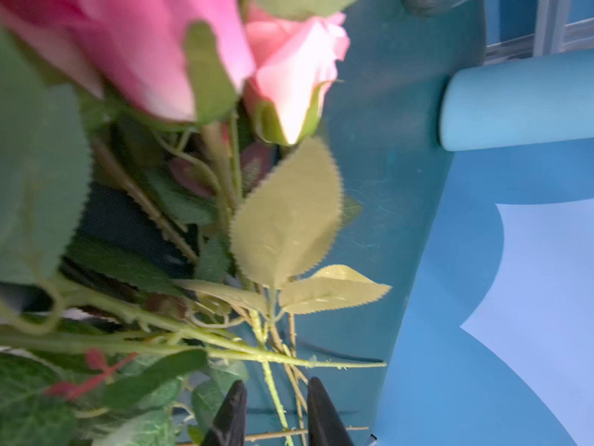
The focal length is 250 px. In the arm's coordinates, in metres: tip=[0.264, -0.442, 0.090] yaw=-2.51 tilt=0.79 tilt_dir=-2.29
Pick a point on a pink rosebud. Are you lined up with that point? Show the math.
Pink rosebud: pixel (297, 50)
Where the gripper would land if lowered vertically: (188, 302)
Gap right in the image ≈ 0.035 m
Gap up in the image ≈ 0.114 m
Image right, in the arm's axes = (cos(yaw), sin(yaw)) = (cos(-2.51), sin(-2.51)) = (-0.807, -0.590)
Image up, in the arm's axes = (-sin(yaw), cos(yaw)) = (0.590, -0.807)
Move = gap right × image right + gap up × image up = 0.035 × (-0.807, -0.590) + 0.114 × (0.590, -0.807) = (0.039, -0.113) m
Target = tip + move = (0.264, -0.442) + (0.039, -0.113) = (0.303, -0.555) m
Distance to move = √(0.039² + (-0.113)²) = 0.120 m
Lined up (within 0.02 m)? 0.120 ≥ 0.02, so no
